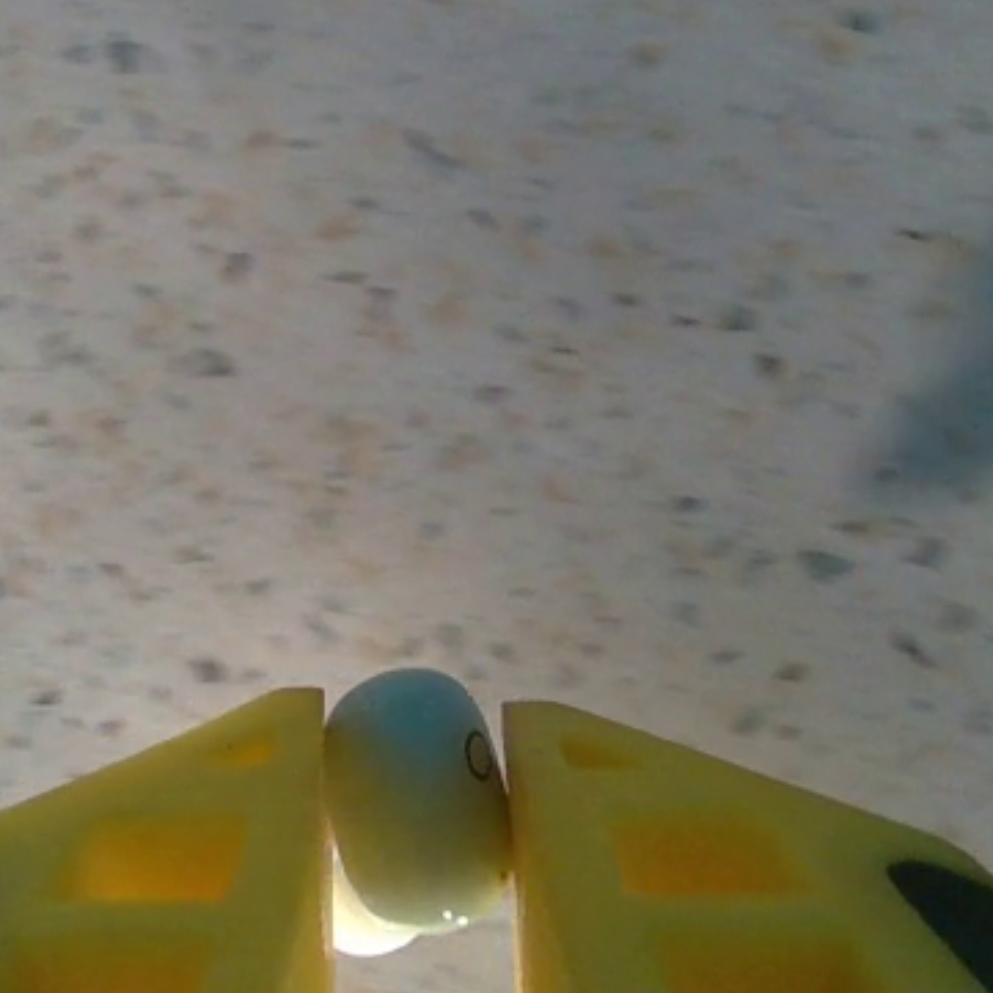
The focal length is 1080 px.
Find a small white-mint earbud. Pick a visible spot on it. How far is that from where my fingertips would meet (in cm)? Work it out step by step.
Where the fingertips would meet: at (421, 754), depth ≈ 9.3 cm
Small white-mint earbud: at (411, 785), depth ≈ 8.7 cm
Ahead = object depth − fingertip depth = 8.7 − 9.3 = -0.6 cm
Right of the fingertips ≈ -0.1 cm
Down from the fingertips ≈ 0.0 cm
Total distance = √(ahead² + right² + down²) = √((-0.6)² + (-0.1)² + 0.0²) = 0.6 cm
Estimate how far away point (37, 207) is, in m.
0.132
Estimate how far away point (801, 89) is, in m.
0.109
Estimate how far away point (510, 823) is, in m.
0.087
